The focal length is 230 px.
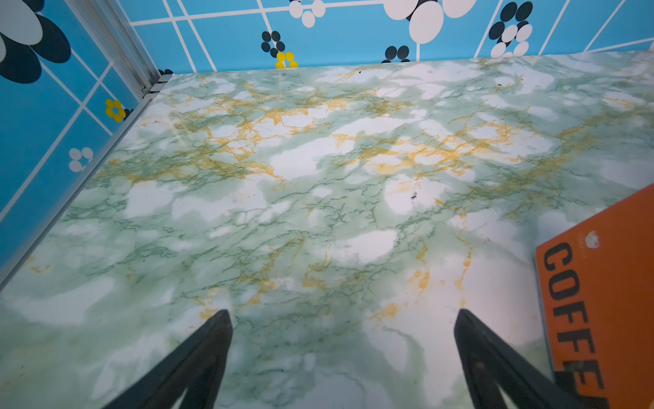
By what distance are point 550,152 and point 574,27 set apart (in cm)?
32.6

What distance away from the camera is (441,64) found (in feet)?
1.184

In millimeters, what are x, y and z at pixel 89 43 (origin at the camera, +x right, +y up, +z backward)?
(-352, 188, -318)

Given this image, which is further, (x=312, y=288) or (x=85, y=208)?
(x=85, y=208)

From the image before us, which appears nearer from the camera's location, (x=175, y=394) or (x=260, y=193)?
(x=175, y=394)

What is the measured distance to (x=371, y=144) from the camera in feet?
0.837

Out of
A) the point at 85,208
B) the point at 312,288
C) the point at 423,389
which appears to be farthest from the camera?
the point at 85,208

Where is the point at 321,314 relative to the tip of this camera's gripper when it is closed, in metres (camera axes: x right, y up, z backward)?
(-0.013, -0.028, -0.060)

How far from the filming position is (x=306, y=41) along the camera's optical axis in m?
0.382

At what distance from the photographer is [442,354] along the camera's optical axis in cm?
14.0

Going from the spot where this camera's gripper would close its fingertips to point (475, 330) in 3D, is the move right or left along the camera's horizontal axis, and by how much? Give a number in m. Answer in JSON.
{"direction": "right", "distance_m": 0.048}

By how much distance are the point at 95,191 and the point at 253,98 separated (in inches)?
7.62

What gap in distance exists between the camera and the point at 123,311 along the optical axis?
0.518 ft

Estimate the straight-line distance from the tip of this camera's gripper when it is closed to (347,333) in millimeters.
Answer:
64

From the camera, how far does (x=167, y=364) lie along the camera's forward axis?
6.4cm

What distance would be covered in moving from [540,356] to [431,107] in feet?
0.808

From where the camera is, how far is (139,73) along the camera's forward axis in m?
0.372

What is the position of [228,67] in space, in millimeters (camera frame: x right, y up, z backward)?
(-198, 199, -401)

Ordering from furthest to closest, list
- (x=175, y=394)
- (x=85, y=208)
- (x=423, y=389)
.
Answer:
(x=85, y=208), (x=423, y=389), (x=175, y=394)

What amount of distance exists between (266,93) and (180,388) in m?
0.320

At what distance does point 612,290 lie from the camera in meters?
0.117

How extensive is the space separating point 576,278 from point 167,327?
0.846 feet

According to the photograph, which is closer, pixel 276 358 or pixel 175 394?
pixel 175 394

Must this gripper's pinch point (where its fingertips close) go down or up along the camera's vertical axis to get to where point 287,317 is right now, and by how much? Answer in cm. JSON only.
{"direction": "down", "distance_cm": 3.0}

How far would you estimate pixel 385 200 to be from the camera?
0.685 feet

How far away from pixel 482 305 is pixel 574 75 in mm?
379

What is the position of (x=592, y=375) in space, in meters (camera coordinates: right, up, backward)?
(0.124, -0.087, -0.114)
